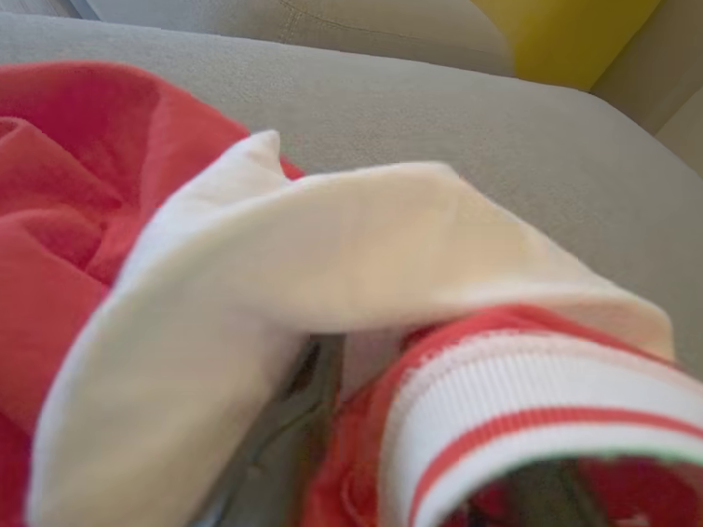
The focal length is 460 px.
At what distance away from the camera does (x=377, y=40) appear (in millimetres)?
515

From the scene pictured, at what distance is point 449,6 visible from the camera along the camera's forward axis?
60.6 cm

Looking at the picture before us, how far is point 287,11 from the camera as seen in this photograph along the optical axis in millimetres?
475

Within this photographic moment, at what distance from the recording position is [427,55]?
0.556 meters

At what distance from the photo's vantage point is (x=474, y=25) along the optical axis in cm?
61.2

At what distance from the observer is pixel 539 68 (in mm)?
735

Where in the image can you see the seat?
[455,128]
